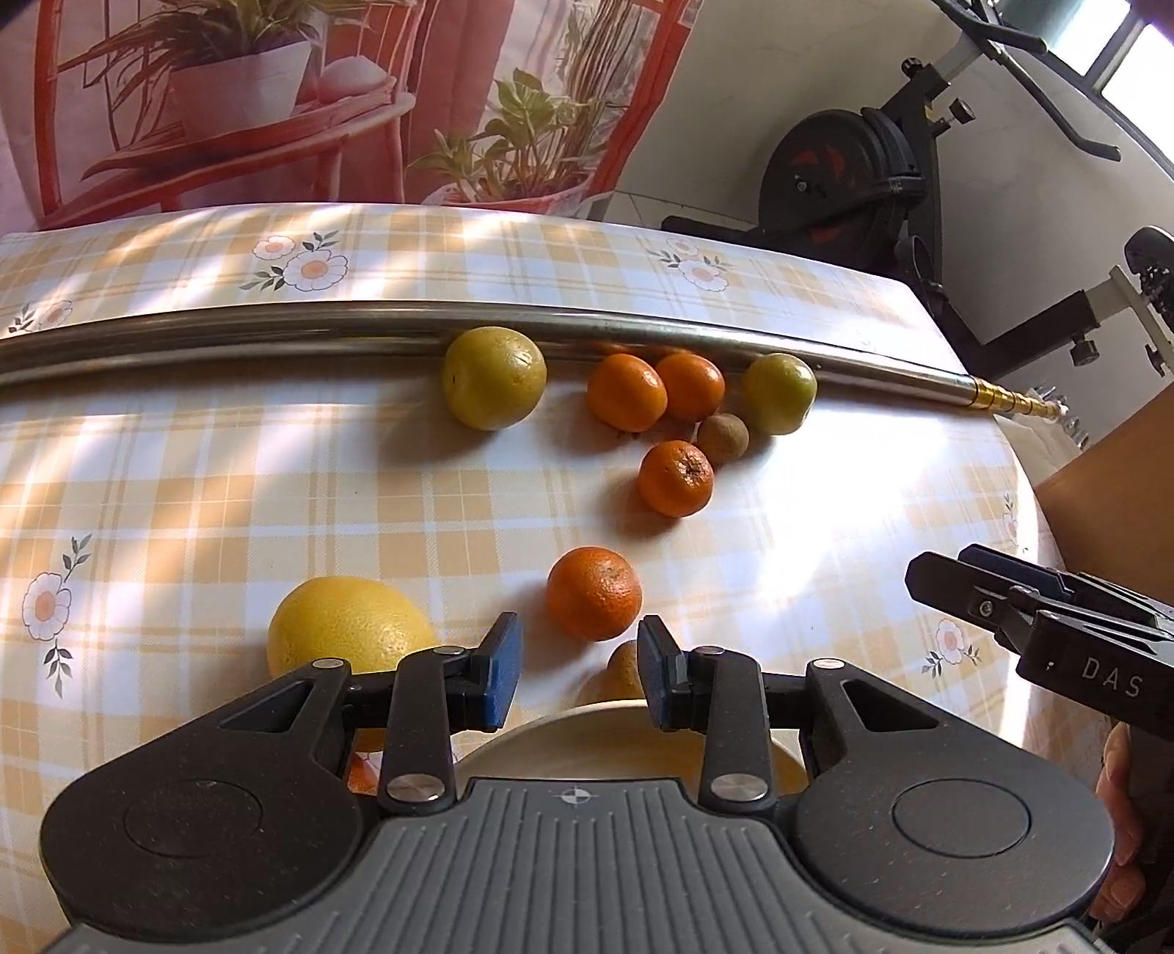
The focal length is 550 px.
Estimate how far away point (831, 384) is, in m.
0.358
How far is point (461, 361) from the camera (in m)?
0.225
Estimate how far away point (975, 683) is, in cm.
27.2
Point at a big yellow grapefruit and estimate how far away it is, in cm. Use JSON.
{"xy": [349, 635], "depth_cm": 14.7}
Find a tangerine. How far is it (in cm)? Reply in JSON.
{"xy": [595, 593], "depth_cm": 20.3}
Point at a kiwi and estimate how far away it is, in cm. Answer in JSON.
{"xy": [723, 439], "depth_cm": 27.1}
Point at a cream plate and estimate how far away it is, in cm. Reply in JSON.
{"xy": [566, 731], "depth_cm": 17.8}
